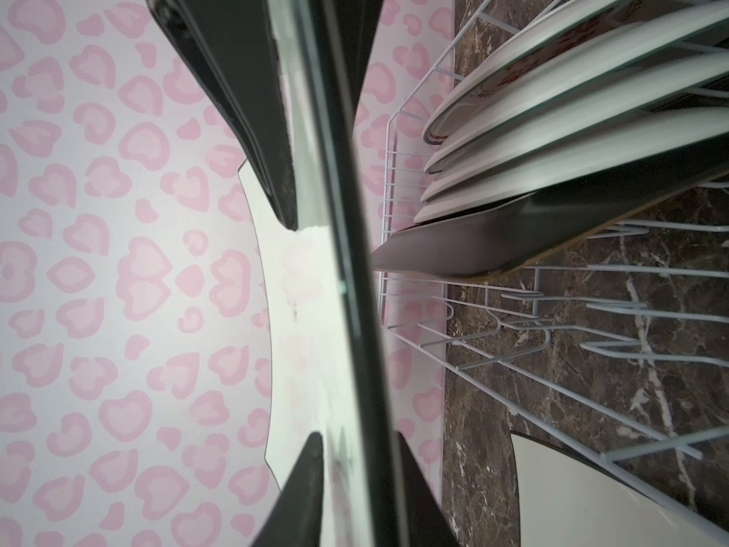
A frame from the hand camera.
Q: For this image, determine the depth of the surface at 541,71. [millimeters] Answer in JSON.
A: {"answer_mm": 160}
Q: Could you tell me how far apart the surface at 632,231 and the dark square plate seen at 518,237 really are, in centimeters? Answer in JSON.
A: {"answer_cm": 20.5}
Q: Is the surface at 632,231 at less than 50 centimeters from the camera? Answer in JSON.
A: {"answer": true}
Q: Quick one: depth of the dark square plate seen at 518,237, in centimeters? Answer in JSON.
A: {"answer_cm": 13.5}
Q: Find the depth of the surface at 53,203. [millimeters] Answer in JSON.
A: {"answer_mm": 443}
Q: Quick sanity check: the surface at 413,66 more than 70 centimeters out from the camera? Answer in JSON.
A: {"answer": false}
